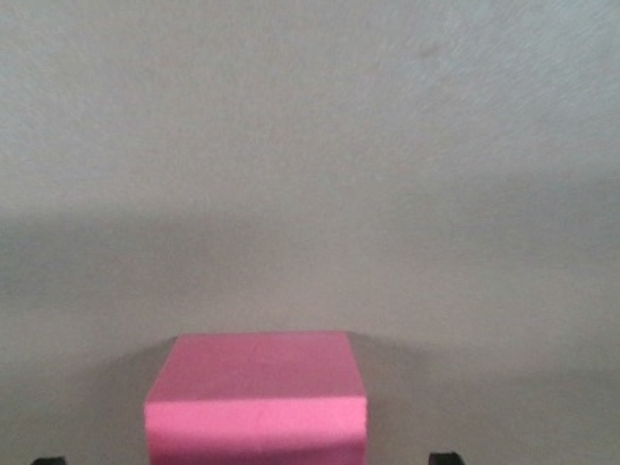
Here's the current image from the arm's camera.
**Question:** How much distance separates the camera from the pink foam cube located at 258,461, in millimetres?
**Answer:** 163 millimetres

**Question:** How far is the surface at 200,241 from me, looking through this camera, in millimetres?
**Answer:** 214 millimetres

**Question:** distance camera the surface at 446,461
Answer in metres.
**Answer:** 0.144 metres

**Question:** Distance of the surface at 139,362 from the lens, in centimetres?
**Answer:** 22.0 centimetres

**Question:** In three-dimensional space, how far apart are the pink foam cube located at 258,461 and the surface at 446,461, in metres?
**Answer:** 0.050 metres

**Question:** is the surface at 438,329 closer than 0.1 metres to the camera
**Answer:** no

